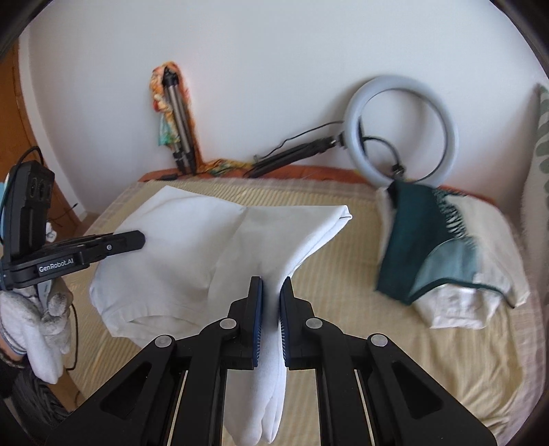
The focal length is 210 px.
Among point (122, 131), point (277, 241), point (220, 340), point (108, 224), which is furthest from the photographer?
point (122, 131)

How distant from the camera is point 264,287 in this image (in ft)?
0.374

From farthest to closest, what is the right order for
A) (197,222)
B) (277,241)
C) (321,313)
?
(321,313), (197,222), (277,241)

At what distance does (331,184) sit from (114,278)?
0.404 meters

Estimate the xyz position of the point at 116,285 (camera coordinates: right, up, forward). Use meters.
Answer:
(-0.153, -0.058, 0.162)

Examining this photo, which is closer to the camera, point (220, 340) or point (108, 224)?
point (220, 340)

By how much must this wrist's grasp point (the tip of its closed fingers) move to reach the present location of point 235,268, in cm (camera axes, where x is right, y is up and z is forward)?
(-2.6, 0.7, 1.7)

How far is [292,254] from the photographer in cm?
12.1

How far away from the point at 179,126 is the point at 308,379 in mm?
571

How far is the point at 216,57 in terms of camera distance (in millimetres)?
350

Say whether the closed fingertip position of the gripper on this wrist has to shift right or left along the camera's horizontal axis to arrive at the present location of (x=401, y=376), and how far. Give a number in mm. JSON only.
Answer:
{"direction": "right", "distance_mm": 43}

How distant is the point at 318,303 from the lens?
24.2 cm

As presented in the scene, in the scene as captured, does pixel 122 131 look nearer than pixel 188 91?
No

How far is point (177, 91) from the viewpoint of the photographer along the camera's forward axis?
0.399 meters

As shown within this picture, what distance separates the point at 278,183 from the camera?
449 millimetres

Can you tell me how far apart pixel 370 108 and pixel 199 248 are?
0.403m

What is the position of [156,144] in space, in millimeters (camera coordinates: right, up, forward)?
(-374, 273, 583)

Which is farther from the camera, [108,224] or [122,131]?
[122,131]

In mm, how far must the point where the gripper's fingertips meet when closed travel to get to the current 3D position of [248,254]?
28

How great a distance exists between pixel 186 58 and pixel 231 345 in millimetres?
571

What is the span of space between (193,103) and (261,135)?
20.6 centimetres

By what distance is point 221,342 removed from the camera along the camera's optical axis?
0.218 ft

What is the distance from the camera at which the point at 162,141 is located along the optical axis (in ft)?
1.591

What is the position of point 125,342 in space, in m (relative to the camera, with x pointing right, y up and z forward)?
(-0.222, -0.177, 0.229)

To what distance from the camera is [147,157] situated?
63.5 centimetres

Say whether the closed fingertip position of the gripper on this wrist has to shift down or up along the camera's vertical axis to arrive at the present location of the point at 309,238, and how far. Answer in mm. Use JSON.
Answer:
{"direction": "up", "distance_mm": 29}

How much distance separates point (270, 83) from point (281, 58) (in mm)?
64
